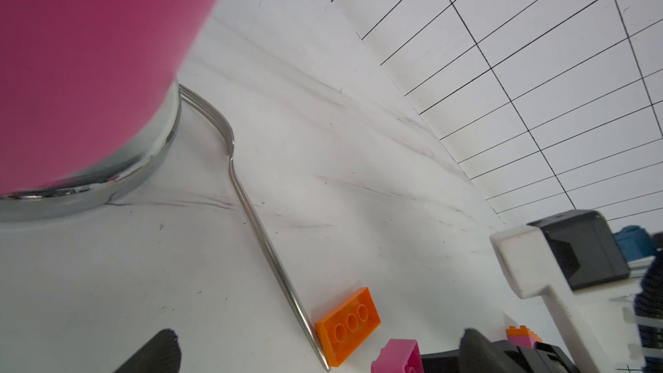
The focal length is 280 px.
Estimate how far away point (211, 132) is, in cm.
20.8
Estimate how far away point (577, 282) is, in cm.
12.7
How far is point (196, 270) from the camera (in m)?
0.169
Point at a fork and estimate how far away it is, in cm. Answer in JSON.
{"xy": [250, 211], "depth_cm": 20.5}
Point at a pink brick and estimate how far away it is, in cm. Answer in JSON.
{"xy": [397, 364], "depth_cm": 16.0}
